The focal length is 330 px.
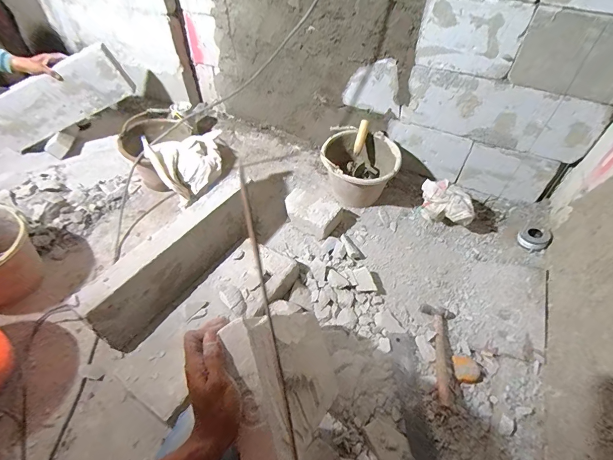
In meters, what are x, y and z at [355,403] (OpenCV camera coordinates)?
(0.119, 0.424, 0.809)

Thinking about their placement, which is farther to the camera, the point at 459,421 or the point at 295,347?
the point at 459,421

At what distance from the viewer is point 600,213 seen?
83.6cm

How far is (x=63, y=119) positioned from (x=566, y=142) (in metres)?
1.858

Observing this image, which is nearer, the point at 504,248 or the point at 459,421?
the point at 459,421

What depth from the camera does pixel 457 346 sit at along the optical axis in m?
0.915

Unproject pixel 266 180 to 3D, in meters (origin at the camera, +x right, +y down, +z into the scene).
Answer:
(-0.163, -0.204, 1.363)

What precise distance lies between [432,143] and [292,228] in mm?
616

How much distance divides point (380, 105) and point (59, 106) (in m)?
1.309

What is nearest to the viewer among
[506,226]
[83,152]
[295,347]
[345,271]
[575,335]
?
[295,347]

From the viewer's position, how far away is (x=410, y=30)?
3.378 feet

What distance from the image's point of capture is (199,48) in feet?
4.666

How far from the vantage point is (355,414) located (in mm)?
795

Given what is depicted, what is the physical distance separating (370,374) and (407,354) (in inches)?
4.73

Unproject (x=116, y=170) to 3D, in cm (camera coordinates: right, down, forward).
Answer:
(-78.1, -24.5, 135.9)

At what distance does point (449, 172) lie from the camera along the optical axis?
4.207 ft

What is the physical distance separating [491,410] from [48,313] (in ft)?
3.959

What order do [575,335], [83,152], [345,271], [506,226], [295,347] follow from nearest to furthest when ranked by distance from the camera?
[295,347]
[575,335]
[345,271]
[506,226]
[83,152]

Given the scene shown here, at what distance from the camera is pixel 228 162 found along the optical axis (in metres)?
1.456

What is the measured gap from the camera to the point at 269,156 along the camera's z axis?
1.491m

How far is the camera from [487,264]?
3.595 ft

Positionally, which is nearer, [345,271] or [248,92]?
[345,271]

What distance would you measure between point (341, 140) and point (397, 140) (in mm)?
223
